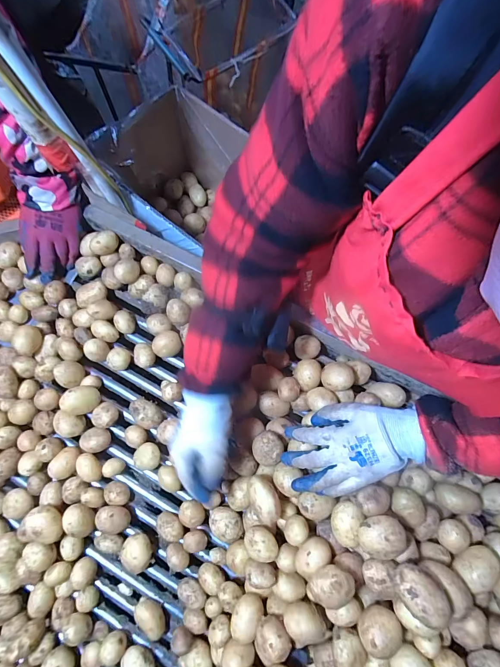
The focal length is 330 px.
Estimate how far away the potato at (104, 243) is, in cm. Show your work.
Edges: (90, 243), (119, 243)
Real size: about 5.2 cm
Size in the image = 119 - 90 = 29 px
Distance from the camera = focal length * real size / size in the image = 330 * 5.2 / 29 = 59.2 cm
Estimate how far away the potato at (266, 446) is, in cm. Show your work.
Edges: (268, 430), (268, 466)
Real size: about 5.5 cm
Size in the image = 466 - 430 = 36 px
Distance from the camera = focal length * real size / size in the image = 330 * 5.5 / 36 = 50.4 cm
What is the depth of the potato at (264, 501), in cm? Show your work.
Edges: (252, 476), (276, 524)
Real size: about 7.6 cm
Size in the image = sqrt((276 - 252)^2 + (524 - 476)^2) = 54 px
Distance from the camera = focal length * real size / size in the image = 330 * 7.6 / 54 = 46.4 cm
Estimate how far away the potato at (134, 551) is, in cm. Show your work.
Edges: (136, 533), (136, 575)
Real size: about 6.5 cm
Size in the image = 575 - 533 = 42 px
Distance from the camera = focal length * real size / size in the image = 330 * 6.5 / 42 = 51.1 cm
